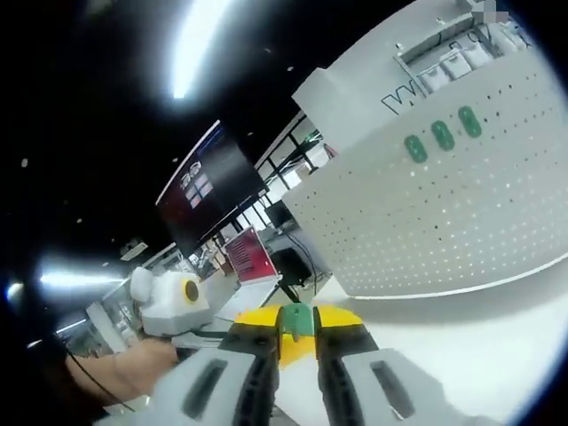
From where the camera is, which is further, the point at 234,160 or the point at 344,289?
the point at 234,160

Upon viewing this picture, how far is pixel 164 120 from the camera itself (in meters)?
1.67

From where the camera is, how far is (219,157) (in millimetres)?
646

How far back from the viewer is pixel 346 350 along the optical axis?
7.0cm

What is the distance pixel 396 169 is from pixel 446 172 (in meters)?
0.09

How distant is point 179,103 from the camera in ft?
5.26

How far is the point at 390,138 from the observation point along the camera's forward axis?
0.801 feet

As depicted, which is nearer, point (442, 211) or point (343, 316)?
point (343, 316)

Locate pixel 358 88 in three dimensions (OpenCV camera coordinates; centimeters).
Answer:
(90.5, -188.7, 214.4)

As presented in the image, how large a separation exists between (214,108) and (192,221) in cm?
213.8

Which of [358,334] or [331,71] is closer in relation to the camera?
[358,334]

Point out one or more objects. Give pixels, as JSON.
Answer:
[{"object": "pegboard", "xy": [461, 213]}]

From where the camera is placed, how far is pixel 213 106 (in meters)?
2.04

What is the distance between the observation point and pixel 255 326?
0.08 meters

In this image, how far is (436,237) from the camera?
266 mm

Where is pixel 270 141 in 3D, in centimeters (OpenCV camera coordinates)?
(-61.2, -184.6, 423.9)

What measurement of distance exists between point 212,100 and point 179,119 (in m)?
0.49

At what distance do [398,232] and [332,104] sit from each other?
2.76m
